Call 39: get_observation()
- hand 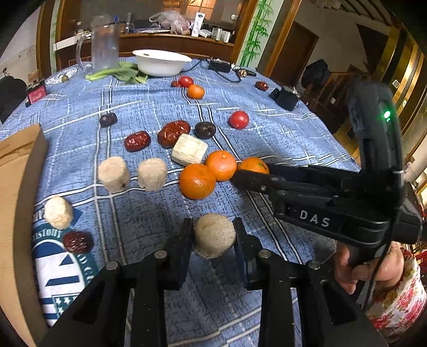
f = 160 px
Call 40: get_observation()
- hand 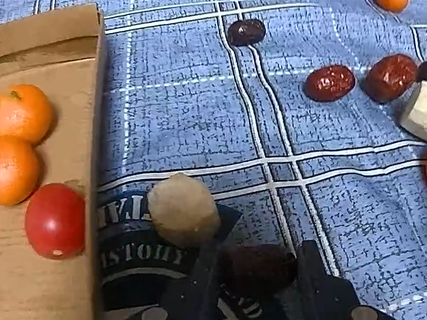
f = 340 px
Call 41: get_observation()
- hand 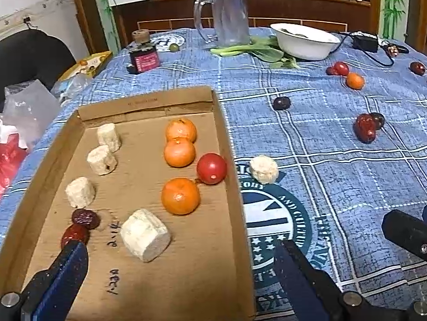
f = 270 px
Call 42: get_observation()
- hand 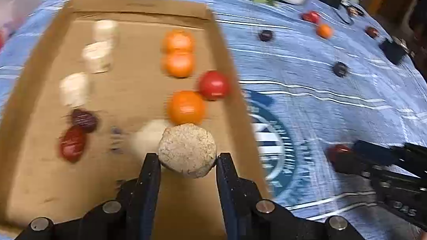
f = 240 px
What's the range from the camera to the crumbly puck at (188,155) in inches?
4.5 in.
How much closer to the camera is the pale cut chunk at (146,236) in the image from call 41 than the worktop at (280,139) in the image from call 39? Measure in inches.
2.5 in.
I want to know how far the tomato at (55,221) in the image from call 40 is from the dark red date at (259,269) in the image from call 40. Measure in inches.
3.1 in.
